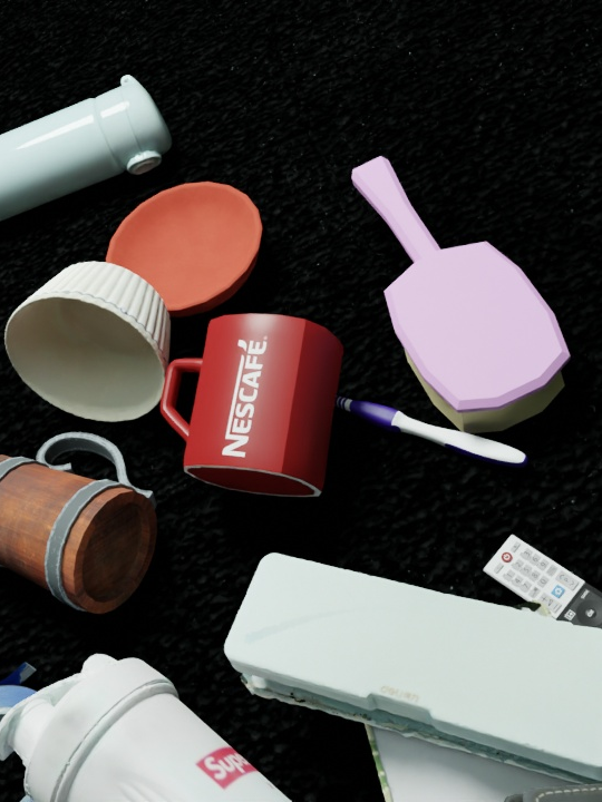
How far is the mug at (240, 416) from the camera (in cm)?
65.0
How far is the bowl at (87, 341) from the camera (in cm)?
71.4
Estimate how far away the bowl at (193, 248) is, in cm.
77.1
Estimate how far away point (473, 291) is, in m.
0.666
